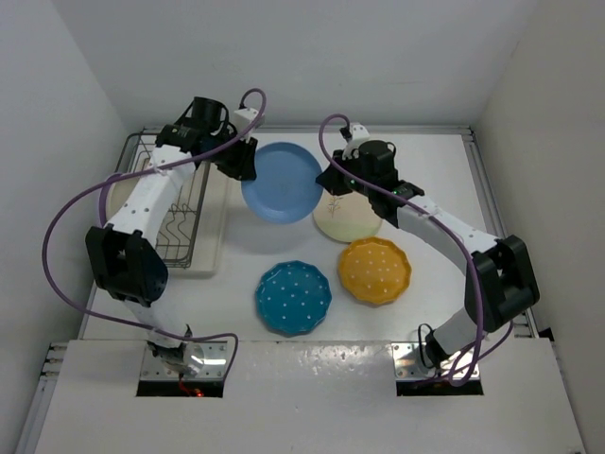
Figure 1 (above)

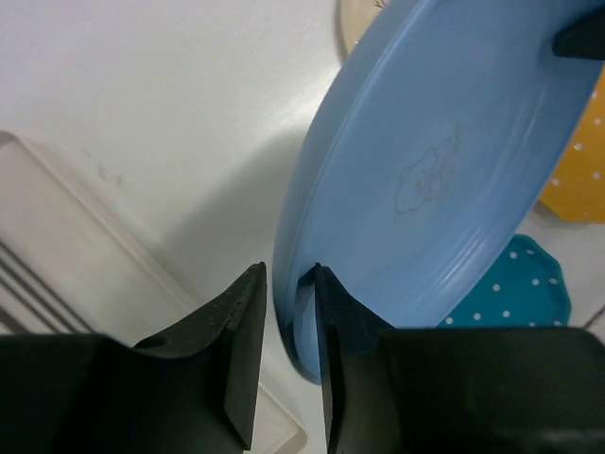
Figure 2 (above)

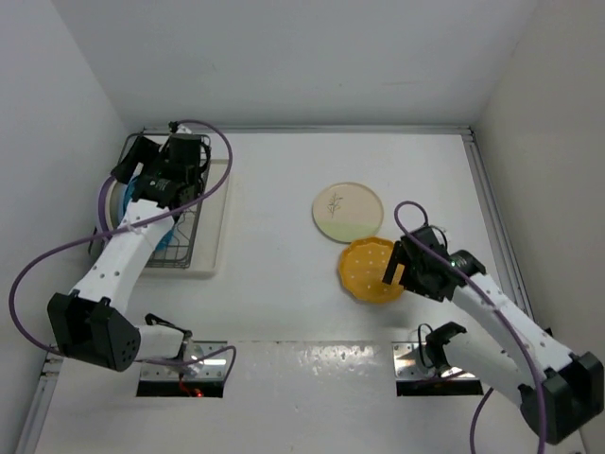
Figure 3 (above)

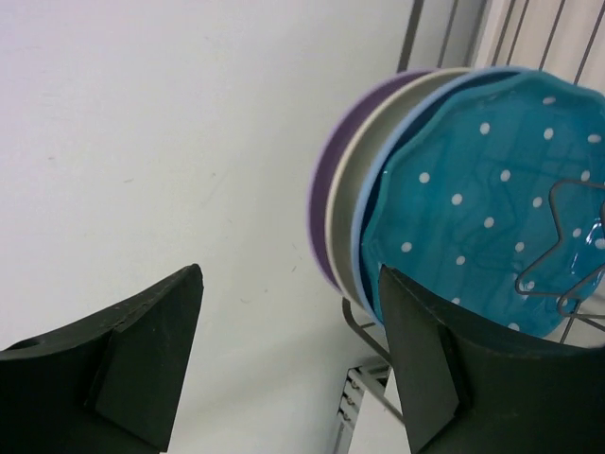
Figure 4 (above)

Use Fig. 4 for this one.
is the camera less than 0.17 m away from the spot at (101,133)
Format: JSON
{"answer": false}

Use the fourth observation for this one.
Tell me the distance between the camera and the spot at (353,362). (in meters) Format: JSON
{"answer_m": 0.600}

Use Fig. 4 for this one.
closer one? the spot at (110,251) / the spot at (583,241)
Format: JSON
{"answer": "spot at (583,241)"}

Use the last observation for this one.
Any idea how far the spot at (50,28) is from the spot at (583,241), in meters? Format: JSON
{"answer_m": 0.447}

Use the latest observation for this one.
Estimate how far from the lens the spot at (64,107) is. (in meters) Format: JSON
{"answer_m": 0.322}

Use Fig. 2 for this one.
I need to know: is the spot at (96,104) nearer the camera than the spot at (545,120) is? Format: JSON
{"answer": false}

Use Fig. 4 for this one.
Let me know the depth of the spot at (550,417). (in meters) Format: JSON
{"answer_m": 0.051}

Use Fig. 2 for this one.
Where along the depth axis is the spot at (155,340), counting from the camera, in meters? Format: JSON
{"answer_m": 0.076}

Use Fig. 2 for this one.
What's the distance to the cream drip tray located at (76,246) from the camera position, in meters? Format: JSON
{"answer_m": 0.322}

